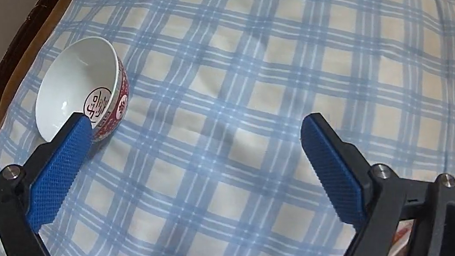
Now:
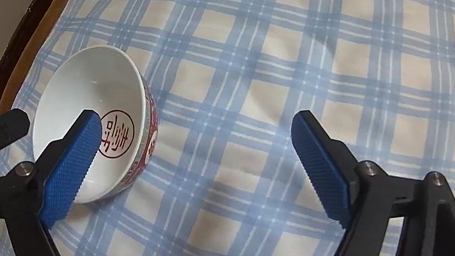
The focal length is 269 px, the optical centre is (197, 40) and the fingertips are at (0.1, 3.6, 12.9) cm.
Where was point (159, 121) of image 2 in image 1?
[130, 92]
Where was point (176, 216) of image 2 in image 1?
[138, 164]
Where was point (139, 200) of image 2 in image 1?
[112, 154]
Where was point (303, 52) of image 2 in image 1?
[241, 46]
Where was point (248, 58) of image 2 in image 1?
[198, 50]
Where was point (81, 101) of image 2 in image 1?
[74, 79]
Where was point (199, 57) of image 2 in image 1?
[163, 48]
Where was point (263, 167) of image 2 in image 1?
[202, 127]
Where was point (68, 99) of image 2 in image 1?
[64, 78]
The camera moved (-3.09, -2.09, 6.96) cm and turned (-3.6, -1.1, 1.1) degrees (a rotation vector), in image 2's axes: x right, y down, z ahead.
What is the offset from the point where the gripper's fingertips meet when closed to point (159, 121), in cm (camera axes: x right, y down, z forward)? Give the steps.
Same point in image 1: (130, 92)
Lens distortion: small
Without the rotation = (130, 92) rotated by (3.6, 1.1, -1.1) degrees = (137, 76)
Disparity in y = 76 − 121 = -45 px
Pixels from centre = 76 − 40 = 36 px
Depth = (focal length × move down − pixels from centre × move ahead) / disparity = (269 × (-2.09) − 36 × 6.96) / (-45) = (-562.21 − 250.56) / (-45) = -812.77 / (-45) = 18.1 cm
Right of the camera ≈ -2.7 cm
Down from the camera ≈ 5.7 cm
From the fingertips = (right, down, depth) − fingertips = (-2.7, 5.7, 18.1) − (0.1, 3.6, 12.9) = (-2.8, 2.1, 5.2) cm
Is that point where the fingertips would close? no
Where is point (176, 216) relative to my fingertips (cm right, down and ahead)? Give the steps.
Same point in image 1: (138, 164)
Lens distortion: too large to triangulate
Estimated depth ≈ 15.1 cm
Right of the camera ≈ -1.4 cm
Down from the camera ≈ 11.7 cm
From the fingertips = (right, down, depth) − fingertips = (-1.4, 11.7, 15.1) − (0.1, 3.6, 12.9) = (-1.5, 8.1, 2.2) cm
Is that point where the fingertips would close? no
